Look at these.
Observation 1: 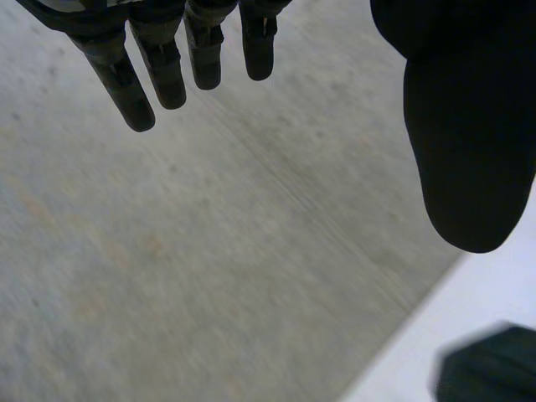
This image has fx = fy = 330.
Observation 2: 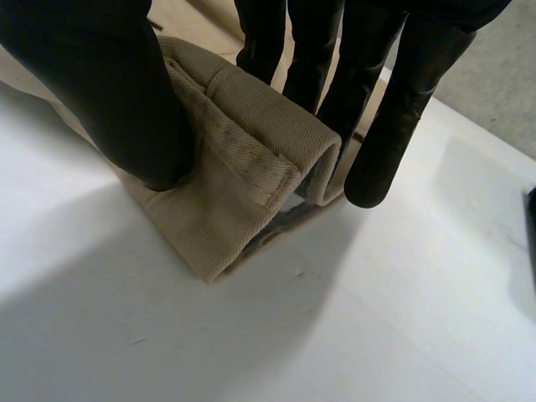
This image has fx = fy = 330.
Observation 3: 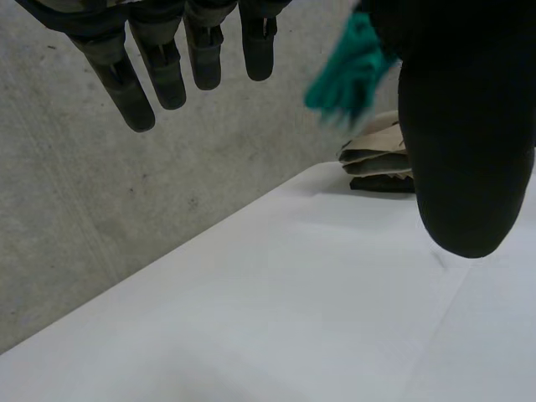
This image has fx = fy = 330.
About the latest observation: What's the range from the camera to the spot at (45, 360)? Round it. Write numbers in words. Eighteen inches
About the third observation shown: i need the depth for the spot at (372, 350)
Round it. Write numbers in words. Twelve inches
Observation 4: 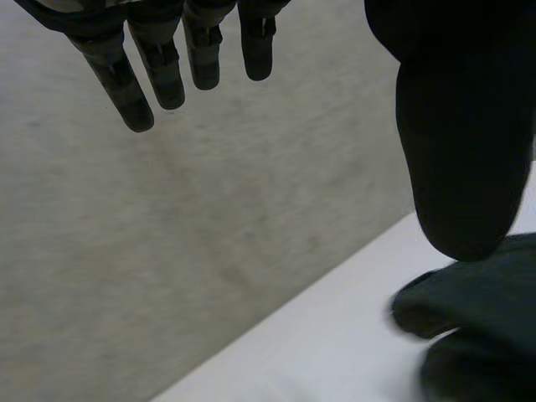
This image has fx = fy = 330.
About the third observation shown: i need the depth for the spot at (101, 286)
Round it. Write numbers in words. Twenty-four inches
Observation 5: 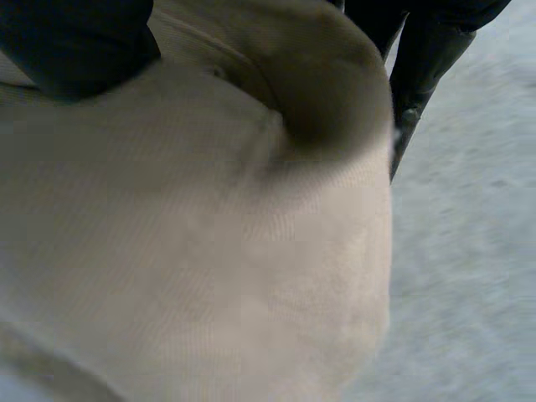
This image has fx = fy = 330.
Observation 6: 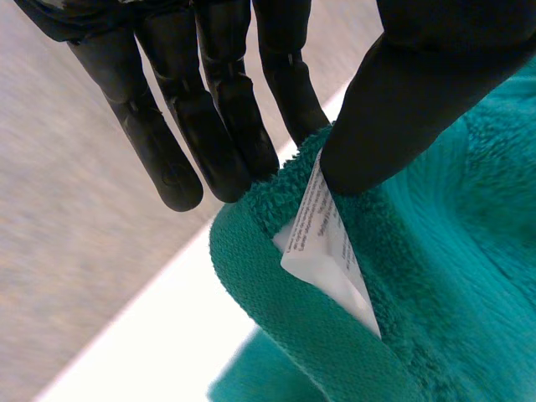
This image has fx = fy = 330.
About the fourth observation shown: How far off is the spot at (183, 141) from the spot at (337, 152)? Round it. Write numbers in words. Thirteen inches
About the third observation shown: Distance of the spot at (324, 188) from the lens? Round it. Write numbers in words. Thirty inches
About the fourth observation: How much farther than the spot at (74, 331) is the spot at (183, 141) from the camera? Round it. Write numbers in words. Four inches
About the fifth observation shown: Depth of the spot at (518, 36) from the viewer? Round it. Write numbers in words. Nineteen inches
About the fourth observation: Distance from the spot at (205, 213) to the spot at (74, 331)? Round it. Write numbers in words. Eleven inches
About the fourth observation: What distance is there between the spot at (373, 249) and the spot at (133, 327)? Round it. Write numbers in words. Nineteen inches
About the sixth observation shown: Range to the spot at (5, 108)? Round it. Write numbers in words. Nineteen inches
